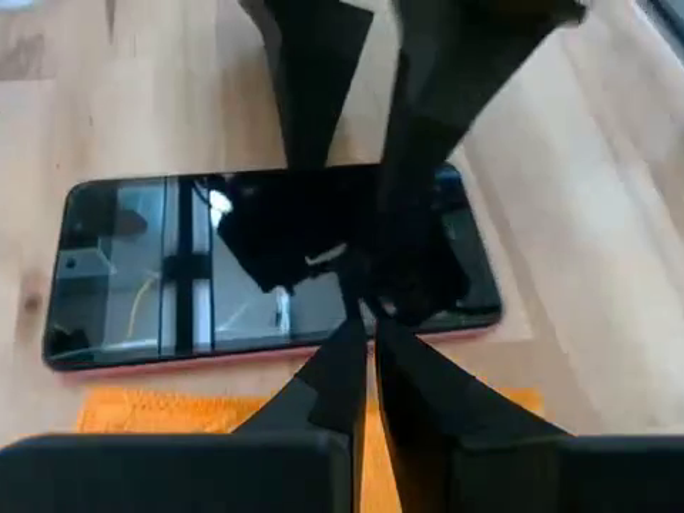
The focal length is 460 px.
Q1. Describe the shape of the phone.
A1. It is a flat, elongated rectangle with rounded corners.

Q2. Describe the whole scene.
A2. A phone with a dark, glossy screen lies on a light wooden surface, with an orange cloth-like item next to it. Black gripper fingers reach in from the bottom of the view, and another dark, blurry pronged shape extends over the phone from the top. The phone's screen reflects the surroundings.

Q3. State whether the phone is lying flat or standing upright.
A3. Lying flat

Q4. which way to nudge the arm for the phone at 157,285, left or right
A4. left

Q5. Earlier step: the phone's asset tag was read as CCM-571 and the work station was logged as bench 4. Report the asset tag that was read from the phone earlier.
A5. CCM-571

